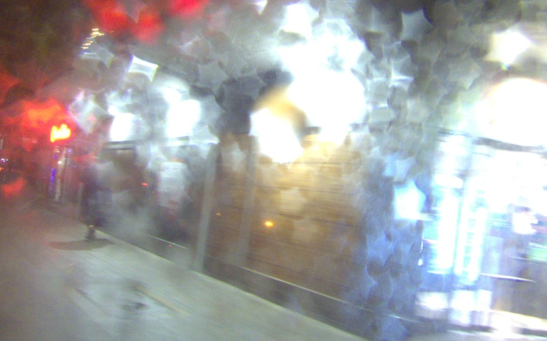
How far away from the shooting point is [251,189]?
7382 mm

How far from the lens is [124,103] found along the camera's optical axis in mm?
12513

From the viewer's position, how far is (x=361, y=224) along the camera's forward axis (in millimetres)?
5441

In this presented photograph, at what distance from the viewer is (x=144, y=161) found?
1107 cm

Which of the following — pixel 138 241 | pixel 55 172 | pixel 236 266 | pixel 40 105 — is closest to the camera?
pixel 236 266

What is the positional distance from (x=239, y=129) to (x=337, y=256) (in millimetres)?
3132

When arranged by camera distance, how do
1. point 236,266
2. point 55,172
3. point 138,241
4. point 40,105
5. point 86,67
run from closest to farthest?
point 236,266 → point 86,67 → point 138,241 → point 40,105 → point 55,172

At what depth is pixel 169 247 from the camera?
9427 mm

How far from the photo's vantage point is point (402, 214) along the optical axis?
16.7ft

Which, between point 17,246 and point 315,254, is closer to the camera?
point 315,254

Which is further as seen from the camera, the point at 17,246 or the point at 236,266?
the point at 17,246

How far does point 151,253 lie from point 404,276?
20.7 feet

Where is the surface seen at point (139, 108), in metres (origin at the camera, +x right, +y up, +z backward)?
(-3.34, 1.47, -11.77)

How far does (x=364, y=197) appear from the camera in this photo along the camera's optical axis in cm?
539

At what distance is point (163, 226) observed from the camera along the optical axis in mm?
9728

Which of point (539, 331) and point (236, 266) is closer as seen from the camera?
point (539, 331)

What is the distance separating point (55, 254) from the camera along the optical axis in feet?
27.5

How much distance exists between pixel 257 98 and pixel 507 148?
12.5 feet

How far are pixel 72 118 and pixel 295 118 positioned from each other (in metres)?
13.2

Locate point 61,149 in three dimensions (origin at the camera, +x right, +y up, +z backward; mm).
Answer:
(-8749, 822, -19421)

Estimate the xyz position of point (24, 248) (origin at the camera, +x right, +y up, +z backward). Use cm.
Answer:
(-463, -141, -859)

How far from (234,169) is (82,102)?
7.78 m

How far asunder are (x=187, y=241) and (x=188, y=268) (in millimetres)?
716
